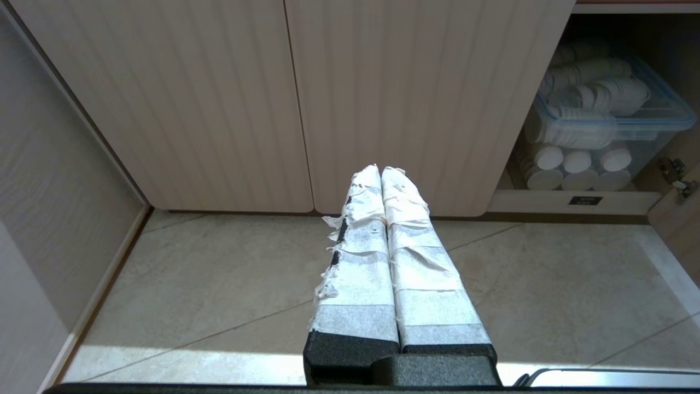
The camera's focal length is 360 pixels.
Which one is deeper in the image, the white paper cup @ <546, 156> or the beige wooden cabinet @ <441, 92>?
The white paper cup
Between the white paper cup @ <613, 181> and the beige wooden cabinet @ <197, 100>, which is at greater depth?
The white paper cup
